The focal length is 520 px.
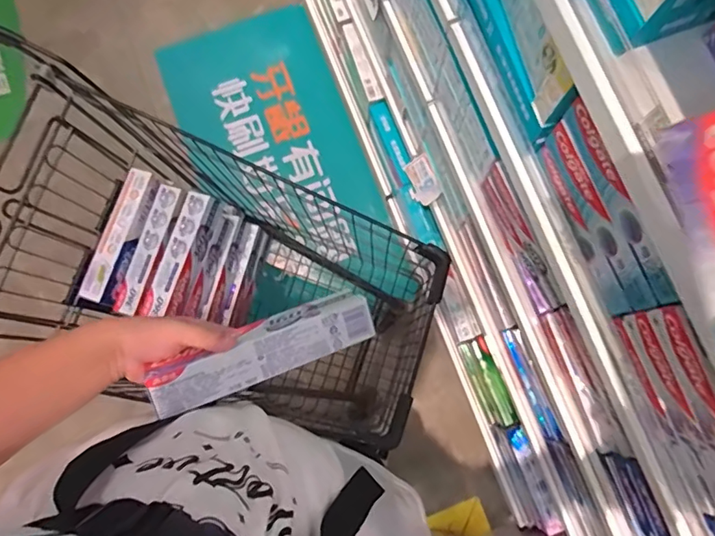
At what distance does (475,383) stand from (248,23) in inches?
49.98

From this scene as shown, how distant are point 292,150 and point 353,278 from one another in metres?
0.63

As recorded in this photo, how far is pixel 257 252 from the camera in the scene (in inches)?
41.01

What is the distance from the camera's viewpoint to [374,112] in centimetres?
131.1

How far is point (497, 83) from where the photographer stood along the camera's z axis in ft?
2.23

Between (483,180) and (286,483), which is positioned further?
(483,180)

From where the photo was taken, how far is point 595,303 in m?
0.65

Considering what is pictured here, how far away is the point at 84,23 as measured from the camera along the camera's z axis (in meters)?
1.59

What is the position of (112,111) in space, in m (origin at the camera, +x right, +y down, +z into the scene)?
(-0.385, -0.247, 0.814)

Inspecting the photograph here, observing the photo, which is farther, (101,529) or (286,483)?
(286,483)

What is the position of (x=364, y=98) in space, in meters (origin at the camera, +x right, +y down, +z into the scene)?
(0.019, -0.439, 1.344)

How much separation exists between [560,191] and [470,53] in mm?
242

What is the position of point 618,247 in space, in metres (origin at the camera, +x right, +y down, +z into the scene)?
(0.283, -0.022, 0.562)

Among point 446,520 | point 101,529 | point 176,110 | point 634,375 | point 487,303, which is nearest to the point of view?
point 101,529

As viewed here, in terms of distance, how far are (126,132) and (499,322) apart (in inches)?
31.05

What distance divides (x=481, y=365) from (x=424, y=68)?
2.248ft

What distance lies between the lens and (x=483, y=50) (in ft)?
2.24

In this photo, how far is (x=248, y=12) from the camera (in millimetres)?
1715

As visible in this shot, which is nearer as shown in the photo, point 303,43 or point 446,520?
point 446,520

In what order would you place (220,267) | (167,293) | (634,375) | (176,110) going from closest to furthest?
(634,375) < (167,293) < (220,267) < (176,110)

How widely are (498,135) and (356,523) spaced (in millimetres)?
536

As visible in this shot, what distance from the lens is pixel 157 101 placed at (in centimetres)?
173.0

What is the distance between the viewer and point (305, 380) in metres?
1.04
